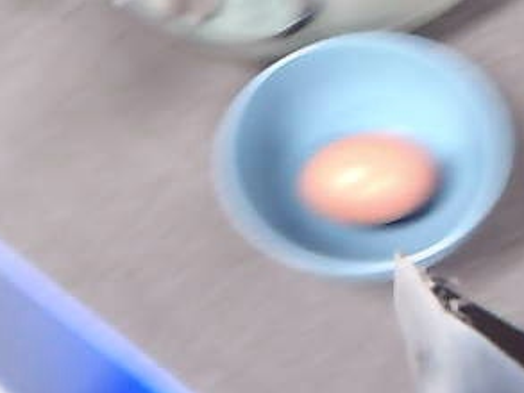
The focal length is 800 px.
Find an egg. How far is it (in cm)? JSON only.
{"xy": [369, 179], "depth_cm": 36.5}
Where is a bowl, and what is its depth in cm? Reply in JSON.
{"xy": [410, 86], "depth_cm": 38.4}
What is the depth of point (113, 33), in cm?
50.3
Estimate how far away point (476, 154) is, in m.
0.35
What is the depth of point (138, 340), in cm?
39.2
